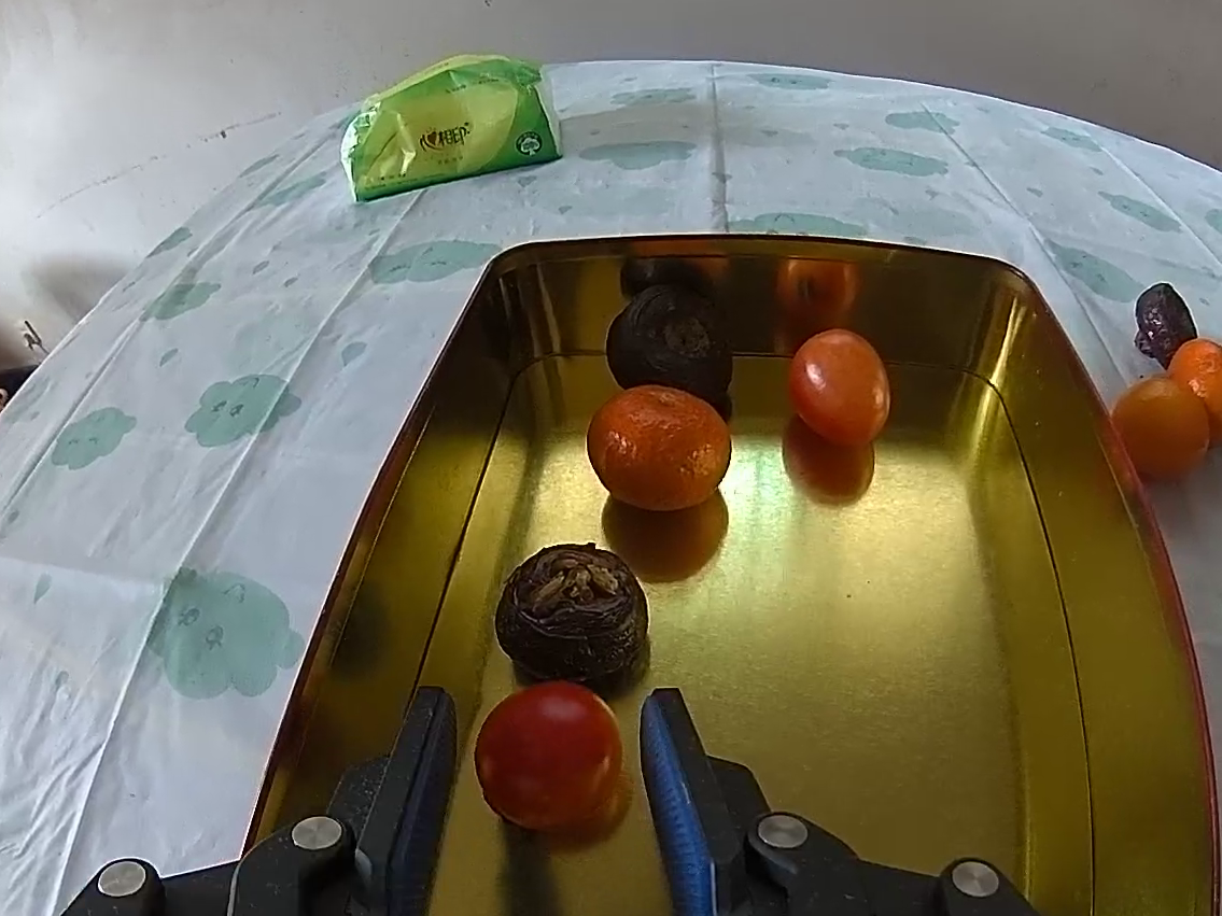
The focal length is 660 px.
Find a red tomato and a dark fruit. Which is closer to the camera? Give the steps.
Red tomato: at (547, 756), depth ~ 12.1 cm
Dark fruit: at (571, 615), depth ~ 14.8 cm
Compare the depths: 12.1 < 14.8
Closer to the camera: red tomato
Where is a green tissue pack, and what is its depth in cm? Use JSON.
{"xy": [475, 114], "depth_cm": 33.9}
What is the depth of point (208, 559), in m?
0.21
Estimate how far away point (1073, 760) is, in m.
0.12
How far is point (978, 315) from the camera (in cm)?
17.4
